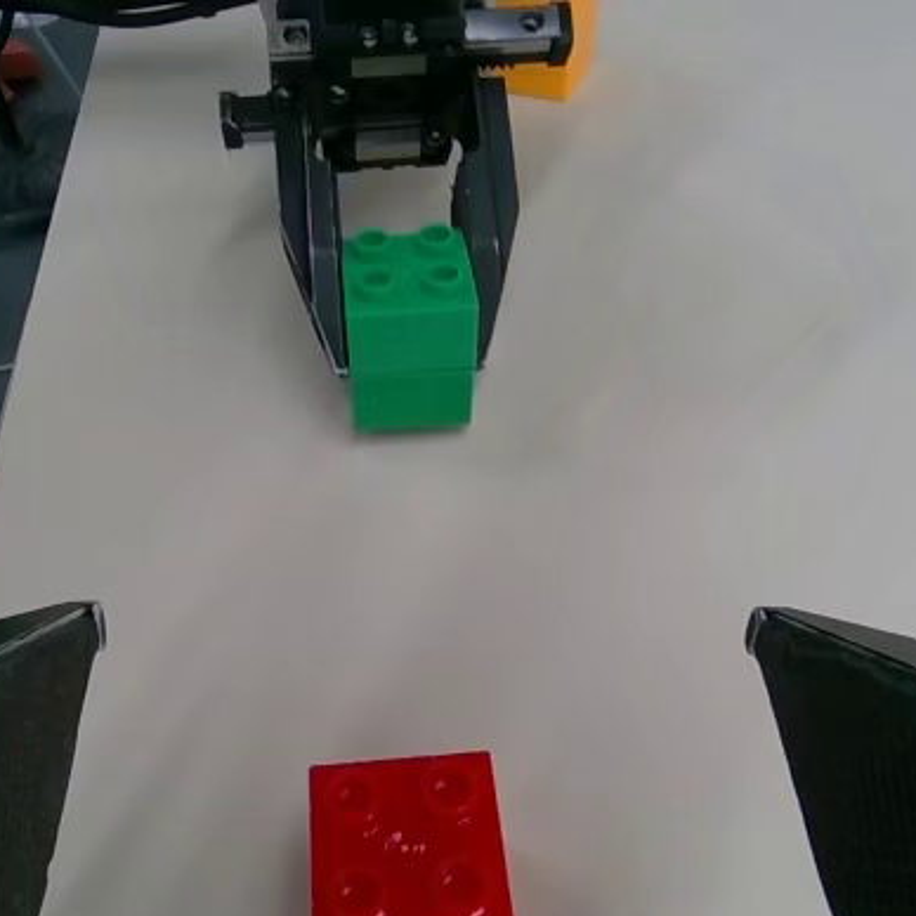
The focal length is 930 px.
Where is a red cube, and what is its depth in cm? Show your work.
Pixel: (411, 910)
Edge pixels: (312, 886), (505, 870)
Apparent span = sqrt((505 - 312)^2 + (886 - 870)^2) = 194 px
Actual span: about 2.9 cm
Distance = focal length * actual span / apparent span = 930 * 2.9 / 194 = 13.9 cm
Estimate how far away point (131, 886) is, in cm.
17.5
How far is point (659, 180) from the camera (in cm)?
29.5
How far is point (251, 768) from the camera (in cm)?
18.8
